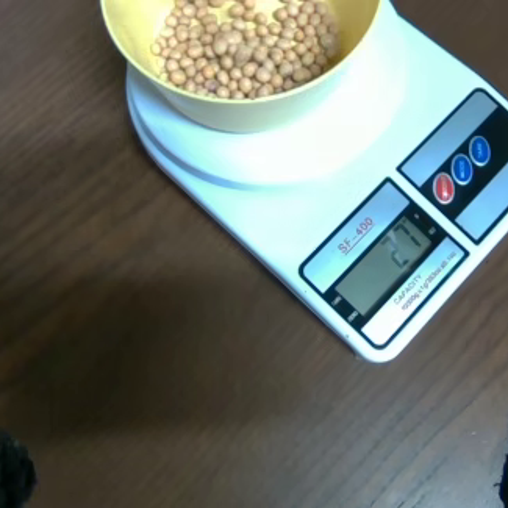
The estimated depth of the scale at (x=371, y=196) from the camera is 0.252m.
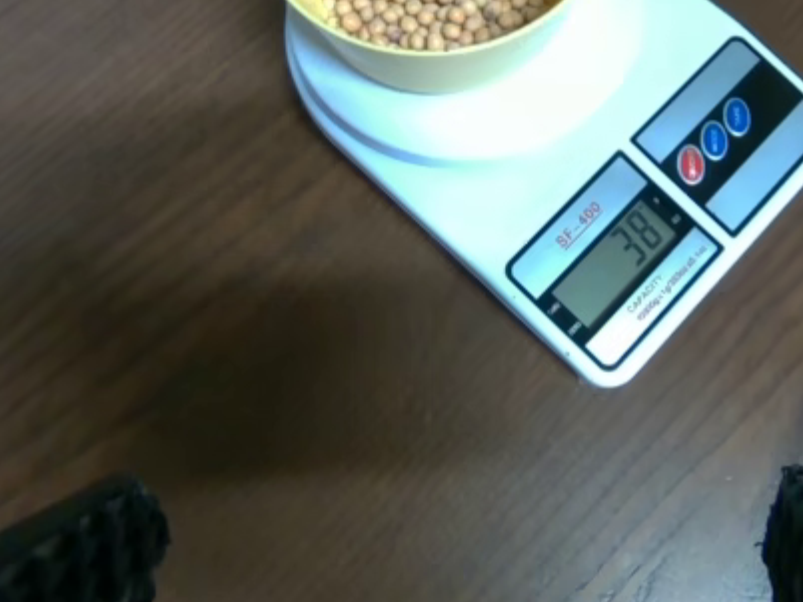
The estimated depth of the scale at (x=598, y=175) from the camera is 0.252m.
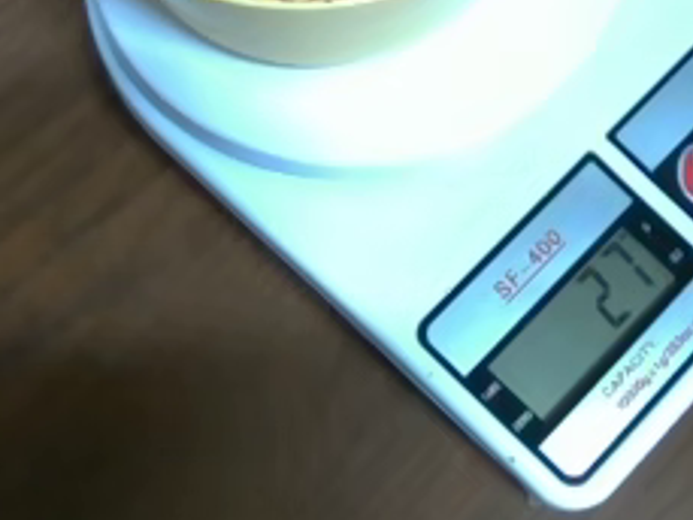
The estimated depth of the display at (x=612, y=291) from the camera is 0.247m.
